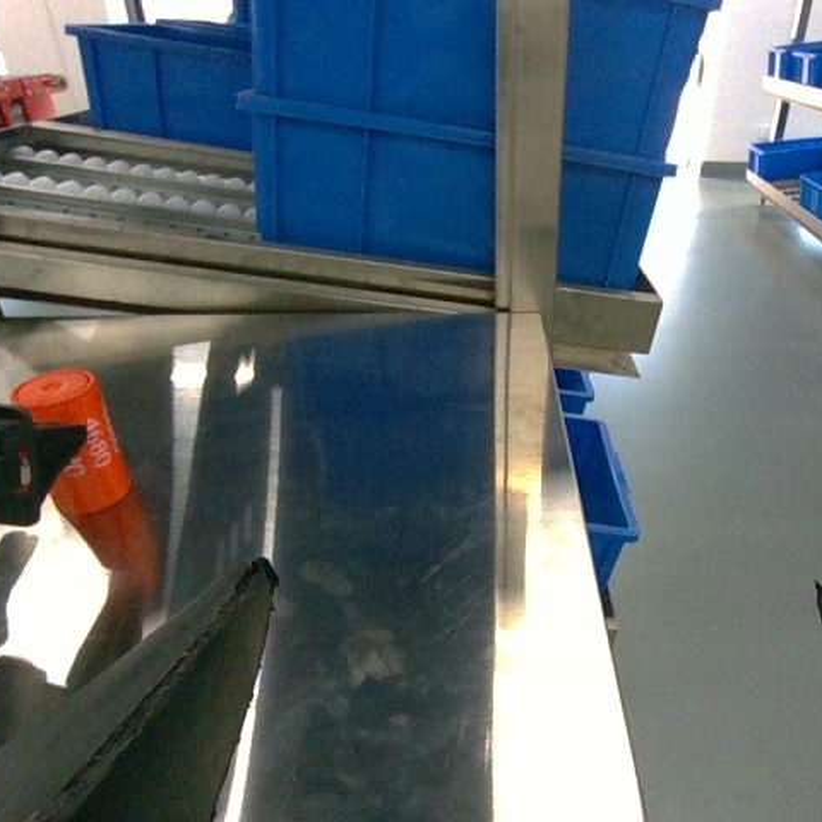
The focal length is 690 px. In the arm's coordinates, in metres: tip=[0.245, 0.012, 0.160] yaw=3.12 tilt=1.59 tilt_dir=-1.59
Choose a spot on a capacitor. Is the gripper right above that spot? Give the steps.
Capacitor: pixel (96, 478)
Where the gripper would land: below the picture
Gap right in the picture ≈ -0.258 m
Gap up in the picture ≈ 0.287 m
Picture right, in the arm's axes = (cos(yaw), sin(yaw)) = (cos(3.12), sin(3.12)) = (-1.000, 0.022)
Picture up, in the arm's axes = (-sin(yaw), cos(yaw)) = (-0.022, -1.000)
Move = gap right * picture right + gap up * picture up = -0.258 * (-1.000, 0.022) + 0.287 * (-0.022, -1.000) = (0.252, -0.293) m
New position = tip + move = (0.245, 0.012) + (0.252, -0.293) = (0.497, -0.281) m
Length of the move = sqrt(0.252^2 + (-0.293)^2) = 0.386 m
Lined up (within 0.02 m)? 0.386 >= 0.02, so no
